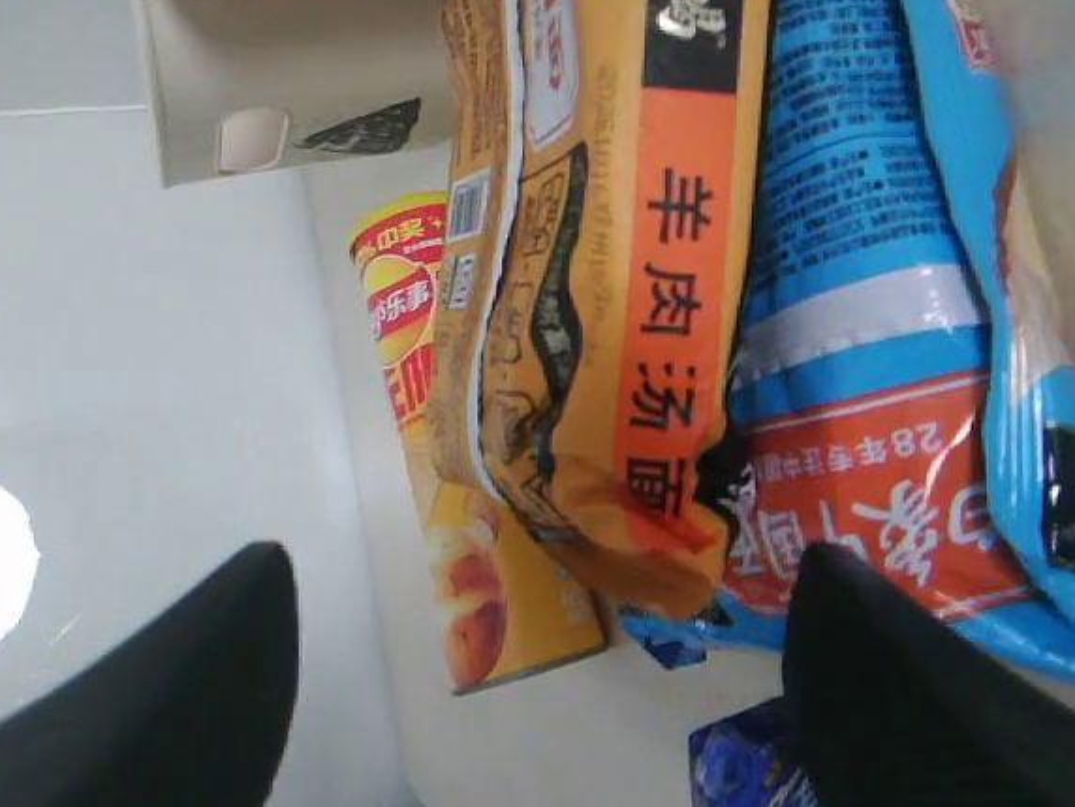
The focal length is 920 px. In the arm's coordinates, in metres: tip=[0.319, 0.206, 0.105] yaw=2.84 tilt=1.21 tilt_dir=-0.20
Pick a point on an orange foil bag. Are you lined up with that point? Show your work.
Orange foil bag: at (609, 66)
Going straight down, the gripper lands at: (995, 498)
Offset right in the image ≈ -0.055 m
Offset up in the image ≈ 0.058 m
Image right, in the arm's axes = (cos(yaw), sin(yaw)) = (cos(2.84), sin(2.84)) = (-0.955, 0.297)
Image up, in the arm's axes = (-sin(yaw), cos(yaw)) = (-0.297, -0.955)
Move = offset right × image right + offset up × image up = -0.055 × (-0.955, 0.297) + 0.058 × (-0.297, -0.955) = (0.035, -0.072) m
New position = tip + move = (0.319, 0.206) + (0.035, -0.072) = (0.354, 0.134) m
Distance to move = √(0.035² + (-0.072)²) = 0.080 m
Lined up (within 0.02 m)? 0.080 ≥ 0.02, so no
